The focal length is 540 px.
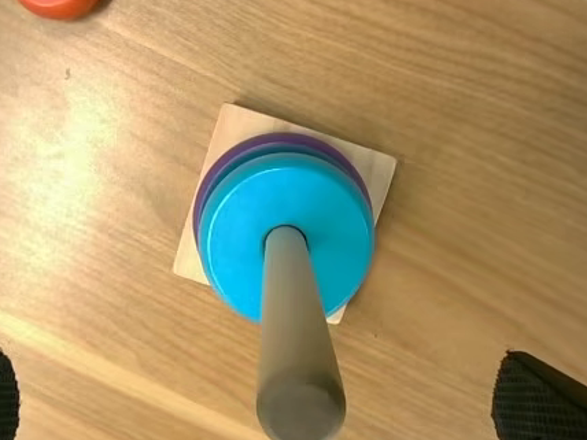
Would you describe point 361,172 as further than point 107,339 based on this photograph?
No

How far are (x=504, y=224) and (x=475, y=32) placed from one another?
9.4 cm

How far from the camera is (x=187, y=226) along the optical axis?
0.246 meters

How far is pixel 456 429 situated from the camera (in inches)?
11.50

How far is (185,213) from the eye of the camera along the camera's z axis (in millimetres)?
264

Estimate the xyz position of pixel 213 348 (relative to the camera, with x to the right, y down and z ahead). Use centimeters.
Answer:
(-4.2, 6.7, 27.8)

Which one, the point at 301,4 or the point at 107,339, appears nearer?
the point at 301,4

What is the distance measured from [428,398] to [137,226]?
6.87 inches

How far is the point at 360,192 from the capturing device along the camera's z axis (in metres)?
0.190

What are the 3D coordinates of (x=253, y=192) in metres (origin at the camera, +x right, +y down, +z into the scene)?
(-0.014, -0.010, 0.185)

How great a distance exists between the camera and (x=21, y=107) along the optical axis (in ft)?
0.820

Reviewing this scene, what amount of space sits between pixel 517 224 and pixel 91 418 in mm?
243

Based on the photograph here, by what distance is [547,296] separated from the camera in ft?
0.915

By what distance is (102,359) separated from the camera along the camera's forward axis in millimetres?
278

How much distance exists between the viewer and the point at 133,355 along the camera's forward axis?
10.93 inches

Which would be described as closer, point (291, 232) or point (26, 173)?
point (291, 232)

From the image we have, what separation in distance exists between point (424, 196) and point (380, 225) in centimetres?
2.6
